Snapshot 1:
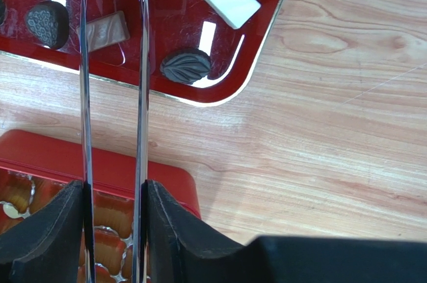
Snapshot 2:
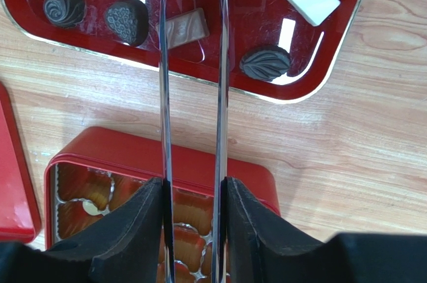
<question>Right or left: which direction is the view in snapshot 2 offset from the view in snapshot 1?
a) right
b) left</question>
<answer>b</answer>
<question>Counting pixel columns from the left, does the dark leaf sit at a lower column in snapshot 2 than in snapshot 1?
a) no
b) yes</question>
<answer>a</answer>
